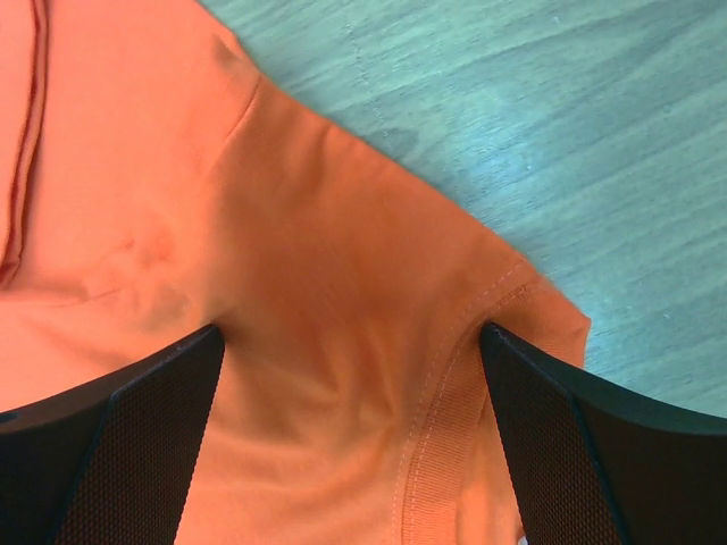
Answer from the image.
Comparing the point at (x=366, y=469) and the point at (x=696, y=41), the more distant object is the point at (x=366, y=469).
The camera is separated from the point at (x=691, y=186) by 13.7 cm.
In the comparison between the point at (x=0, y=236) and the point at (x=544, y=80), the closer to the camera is the point at (x=544, y=80).
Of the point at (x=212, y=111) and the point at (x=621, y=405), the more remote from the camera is the point at (x=212, y=111).
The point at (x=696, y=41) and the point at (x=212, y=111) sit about 14.9 cm from each other.
